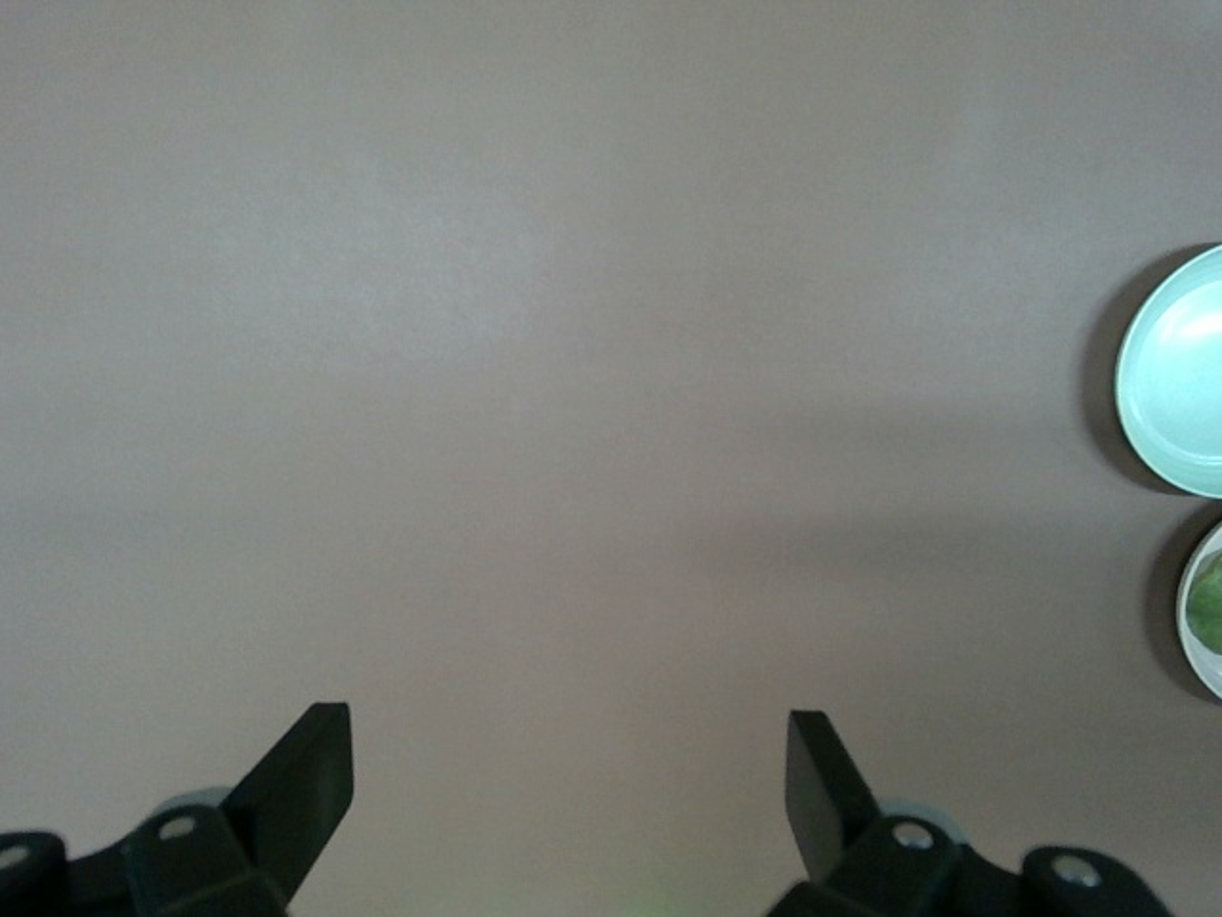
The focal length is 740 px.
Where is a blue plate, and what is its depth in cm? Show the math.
Pixel: (1169, 367)
Edge pixels: (1168, 277), (1168, 480)
Size in pixels = 480 − 277 = 203 px
Actual size ≈ 15.5 cm
Depth = focal length × actual size / size in pixels = 740 × 15.5 / 203 = 56.5 cm
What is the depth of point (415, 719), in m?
0.65
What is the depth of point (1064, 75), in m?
0.55
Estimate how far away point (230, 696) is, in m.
0.66
